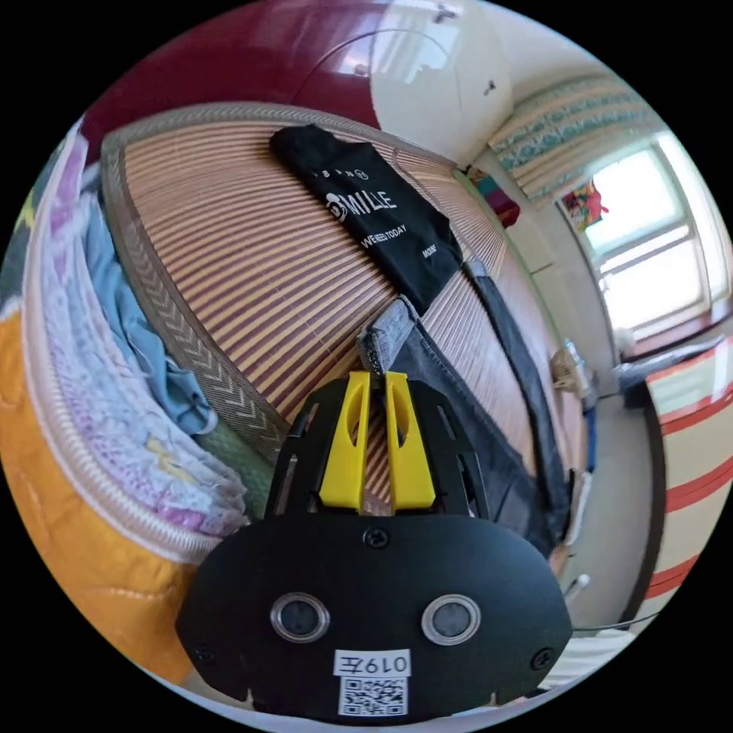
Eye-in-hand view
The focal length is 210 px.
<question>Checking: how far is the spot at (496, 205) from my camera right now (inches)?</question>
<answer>47.6</answer>
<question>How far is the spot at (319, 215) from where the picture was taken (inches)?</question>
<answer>10.7</answer>
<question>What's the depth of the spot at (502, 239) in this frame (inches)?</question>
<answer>42.1</answer>
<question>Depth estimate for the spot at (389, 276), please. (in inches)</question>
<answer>13.0</answer>
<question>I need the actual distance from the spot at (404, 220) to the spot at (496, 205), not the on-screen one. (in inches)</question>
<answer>62.2</answer>
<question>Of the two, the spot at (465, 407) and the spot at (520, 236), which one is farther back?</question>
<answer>spot at (520, 236)</answer>
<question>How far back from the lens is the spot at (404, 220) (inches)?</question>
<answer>15.1</answer>
